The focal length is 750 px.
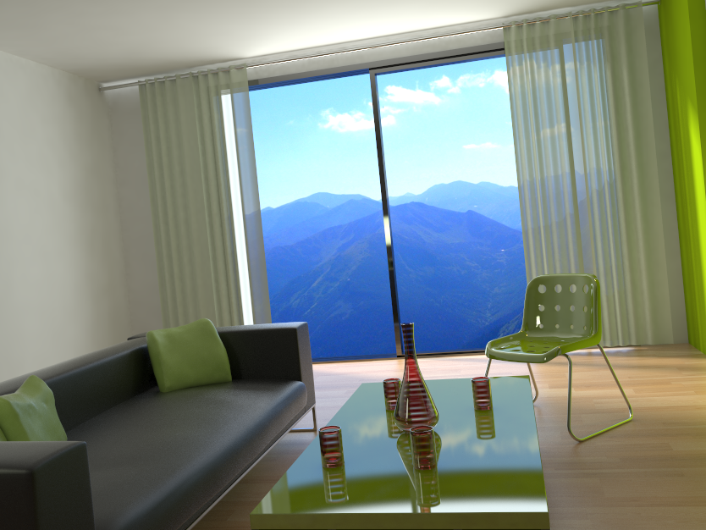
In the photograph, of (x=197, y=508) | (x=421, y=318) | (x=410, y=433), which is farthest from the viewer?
(x=421, y=318)

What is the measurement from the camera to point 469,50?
19.7ft

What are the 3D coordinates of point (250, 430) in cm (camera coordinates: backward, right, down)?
(-312, -43, 69)

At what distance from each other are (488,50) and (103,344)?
157 inches

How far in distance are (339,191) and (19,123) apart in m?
7.38

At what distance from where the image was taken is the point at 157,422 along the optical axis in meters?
3.19

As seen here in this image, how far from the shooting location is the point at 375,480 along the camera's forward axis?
2303 mm

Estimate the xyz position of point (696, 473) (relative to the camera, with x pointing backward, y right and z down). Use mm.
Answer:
(-3098, 1377, 837)

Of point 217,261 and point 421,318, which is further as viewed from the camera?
point 421,318

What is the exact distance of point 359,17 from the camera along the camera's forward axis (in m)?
5.39

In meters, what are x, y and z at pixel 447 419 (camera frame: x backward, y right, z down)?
(-2.93, 0.36, 0.59)

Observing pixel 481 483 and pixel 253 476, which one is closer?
pixel 481 483

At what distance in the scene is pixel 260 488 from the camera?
338 centimetres

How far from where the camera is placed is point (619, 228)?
580 centimetres

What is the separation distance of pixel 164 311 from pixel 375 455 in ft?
14.4

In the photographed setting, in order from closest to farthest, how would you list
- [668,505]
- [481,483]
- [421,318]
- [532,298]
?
[481,483], [668,505], [532,298], [421,318]

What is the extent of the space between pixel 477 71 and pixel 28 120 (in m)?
8.16

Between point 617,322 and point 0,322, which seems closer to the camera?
point 0,322

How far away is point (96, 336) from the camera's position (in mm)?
6209

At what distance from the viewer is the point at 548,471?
10.7 ft

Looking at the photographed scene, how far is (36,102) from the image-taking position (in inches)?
221

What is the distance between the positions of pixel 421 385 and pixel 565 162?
139 inches

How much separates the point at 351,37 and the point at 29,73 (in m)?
2.50
